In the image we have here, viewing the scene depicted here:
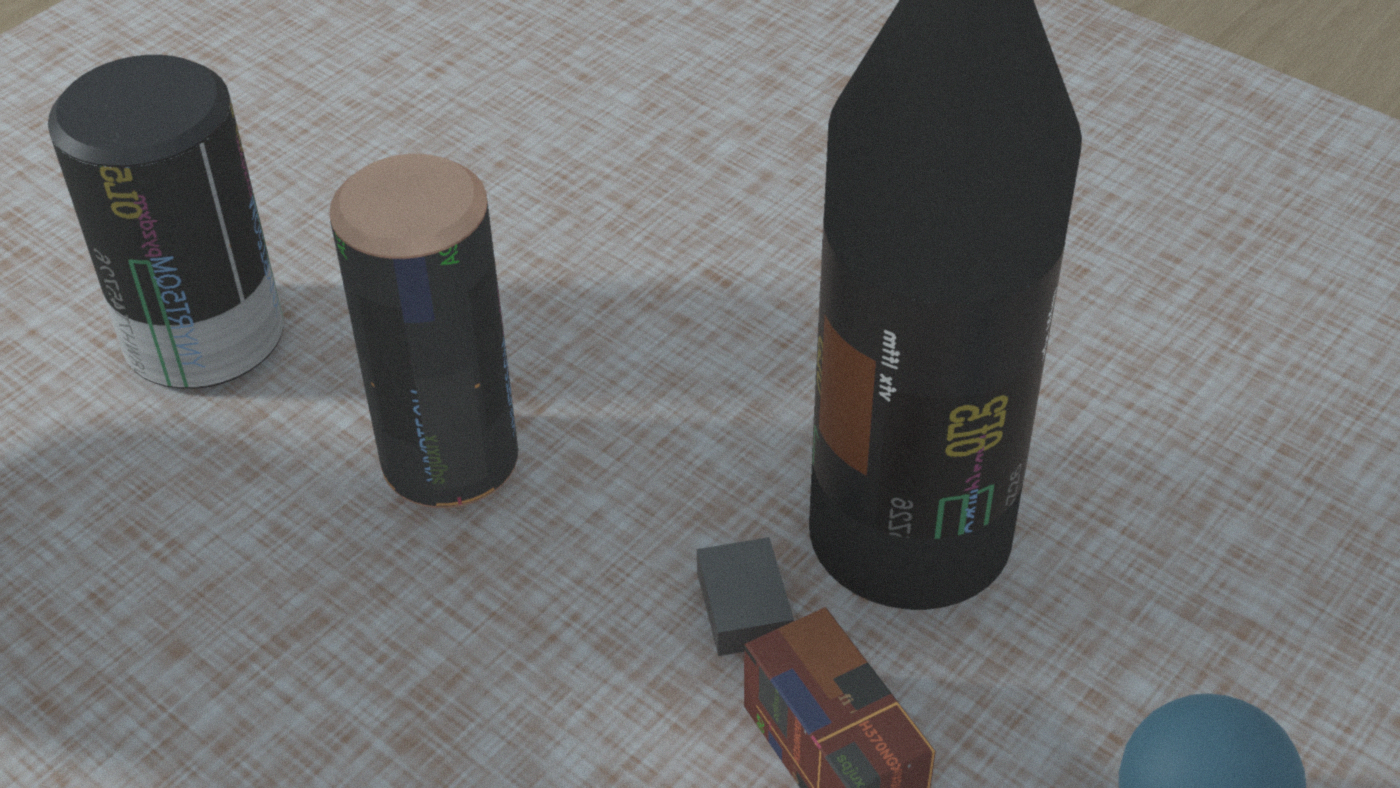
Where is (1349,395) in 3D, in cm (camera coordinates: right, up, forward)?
(25.9, -0.1, 72.5)

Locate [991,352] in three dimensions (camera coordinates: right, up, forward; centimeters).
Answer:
(9.0, 1.3, 56.3)

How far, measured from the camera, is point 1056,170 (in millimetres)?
526

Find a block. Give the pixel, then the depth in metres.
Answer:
(742, 592), 0.642 metres

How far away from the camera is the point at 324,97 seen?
0.87 m

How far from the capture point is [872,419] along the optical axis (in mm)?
591

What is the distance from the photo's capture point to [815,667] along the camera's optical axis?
0.59 meters

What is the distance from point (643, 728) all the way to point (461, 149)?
1.088 ft

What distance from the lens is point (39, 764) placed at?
61.2 centimetres

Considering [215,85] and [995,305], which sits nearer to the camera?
[995,305]

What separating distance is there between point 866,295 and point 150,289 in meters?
0.29

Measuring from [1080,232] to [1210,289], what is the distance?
6.2 centimetres

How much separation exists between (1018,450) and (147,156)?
0.32m

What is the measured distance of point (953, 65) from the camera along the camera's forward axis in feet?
1.66

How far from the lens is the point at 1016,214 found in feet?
1.72

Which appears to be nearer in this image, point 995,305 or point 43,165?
point 995,305

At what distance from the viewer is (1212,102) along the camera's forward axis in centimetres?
86.1

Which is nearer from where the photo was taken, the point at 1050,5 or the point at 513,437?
the point at 513,437
